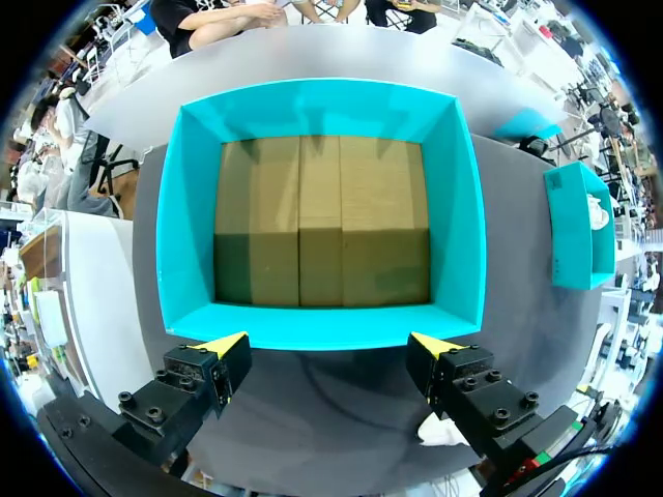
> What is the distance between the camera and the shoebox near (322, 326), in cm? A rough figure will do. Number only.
25
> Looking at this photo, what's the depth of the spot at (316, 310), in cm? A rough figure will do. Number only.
32
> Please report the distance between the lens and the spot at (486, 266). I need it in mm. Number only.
340
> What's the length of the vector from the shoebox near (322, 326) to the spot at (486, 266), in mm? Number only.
326
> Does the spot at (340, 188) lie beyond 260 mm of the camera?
Yes
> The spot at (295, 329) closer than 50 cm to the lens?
Yes
